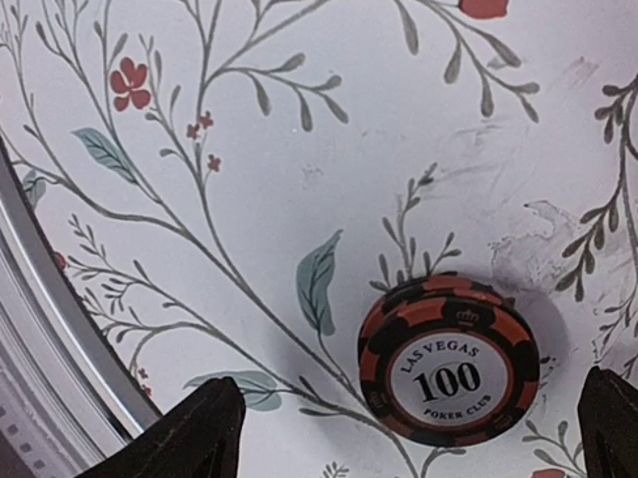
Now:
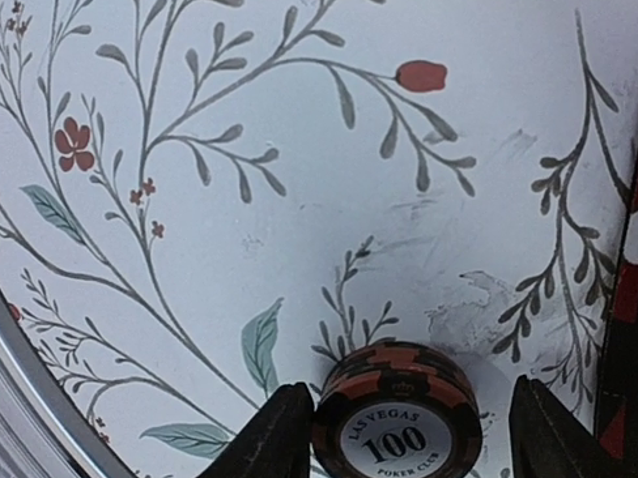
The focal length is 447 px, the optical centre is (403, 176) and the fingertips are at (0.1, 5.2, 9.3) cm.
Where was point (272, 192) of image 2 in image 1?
[334, 119]
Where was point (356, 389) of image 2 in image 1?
[417, 315]
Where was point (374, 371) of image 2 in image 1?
[437, 297]
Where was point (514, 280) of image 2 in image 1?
[578, 211]
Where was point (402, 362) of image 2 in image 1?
[465, 290]
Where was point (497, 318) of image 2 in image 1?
[561, 251]
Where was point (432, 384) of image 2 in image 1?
[497, 316]
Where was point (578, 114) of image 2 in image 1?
[637, 44]
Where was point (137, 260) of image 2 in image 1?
[191, 197]
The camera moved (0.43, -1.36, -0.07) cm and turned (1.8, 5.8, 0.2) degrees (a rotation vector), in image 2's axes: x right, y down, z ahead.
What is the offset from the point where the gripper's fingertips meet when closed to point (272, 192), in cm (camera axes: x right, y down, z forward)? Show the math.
In image 1: (334, 119)
Lens distortion: small
Without the rotation = (334, 119) rotated by (-1.8, -5.8, -0.2) degrees = (287, 133)
Parallax in y = 133 − 192 = -59 px
Pixels from centre = 133 − 176 = -43 px
Depth = (focal length × move down − pixels from centre × move ahead) ÷ parallax = (447 × (-1.36) − (-43) × (-0.07)) ÷ (-59) = (-607.92 − 3.01) ÷ (-59) = -610.93 ÷ (-59) = 10.4 cm
Right of the camera = (x − centre x) × depth ÷ focal length = (272 − 403) × 10.4 ÷ 447 = -3.0 cm
Down from the camera = (y − centre y) × depth ÷ focal length = (192 − 176) × 10.4 ÷ 447 = 0.4 cm
From the fingertips = (right, down, depth) − fingertips = (-3.0, 0.4, 10.4) − (0.1, 5.2, 9.3) = (-3.1, -4.8, 1.1) cm
Would the fingertips close on that exact spot? no
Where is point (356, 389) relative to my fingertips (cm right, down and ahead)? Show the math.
In image 1: (417, 315)
Lens distortion: too large to triangulate
Depth by eye ≈ 8.7 cm
Right of the camera ≈ -1.0 cm
Down from the camera ≈ 4.5 cm
From the fingertips = (right, down, depth) − fingertips = (-1.0, 4.5, 8.7) − (0.1, 5.2, 9.3) = (-1.1, -0.7, -0.6) cm
Would the fingertips close on that exact spot? yes
